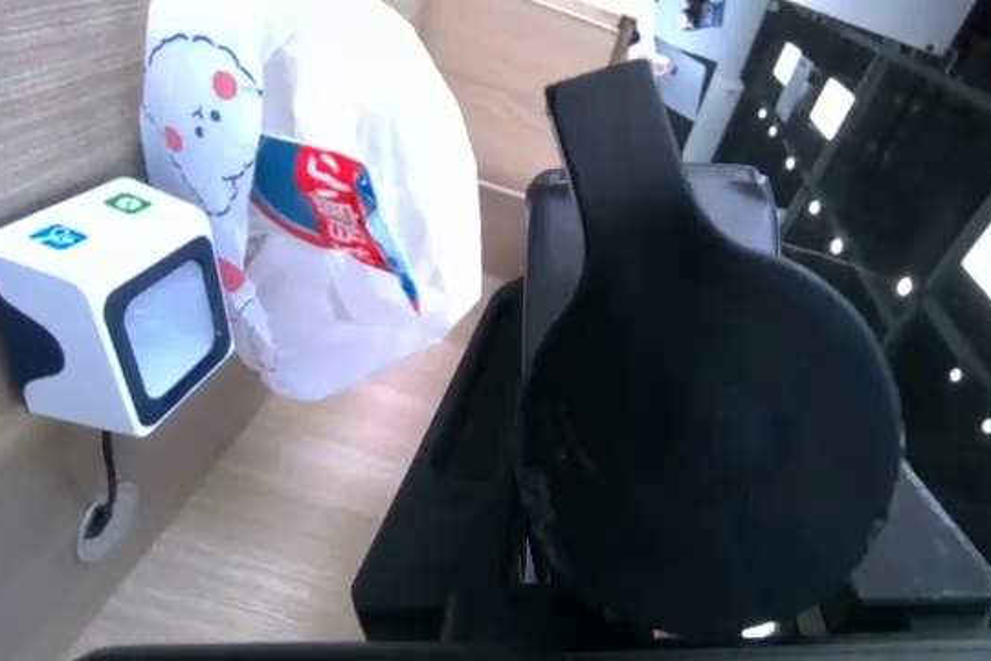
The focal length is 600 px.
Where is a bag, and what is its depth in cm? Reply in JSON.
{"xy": [305, 138], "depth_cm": 40.9}
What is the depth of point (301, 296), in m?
0.481
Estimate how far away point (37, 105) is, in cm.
28.0
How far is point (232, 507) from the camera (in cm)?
54.1
